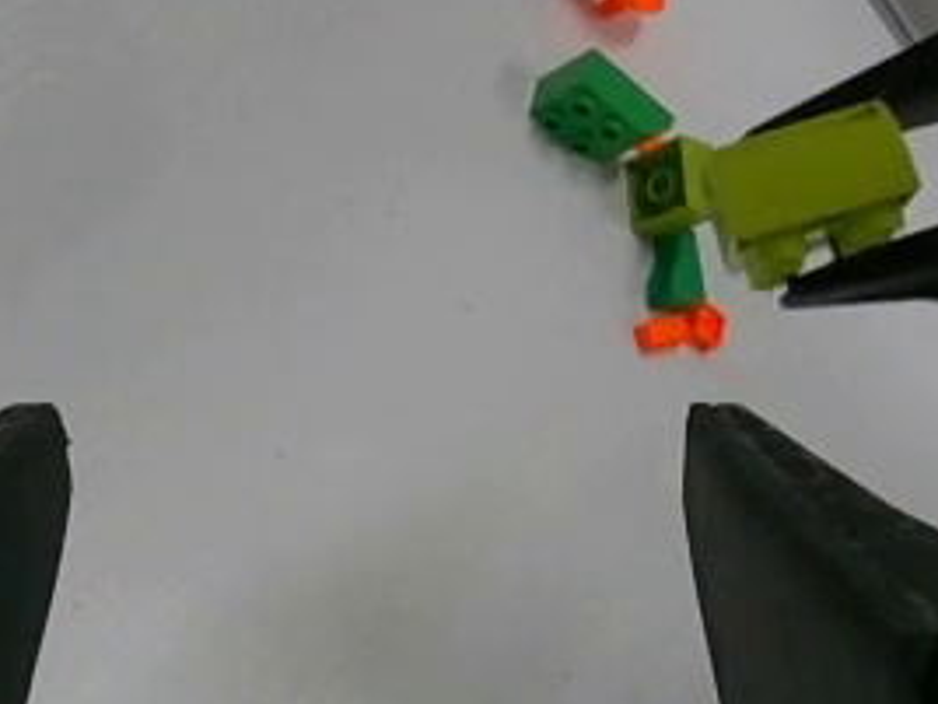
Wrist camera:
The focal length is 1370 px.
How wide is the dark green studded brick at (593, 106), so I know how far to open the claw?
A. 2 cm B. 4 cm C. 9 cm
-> B
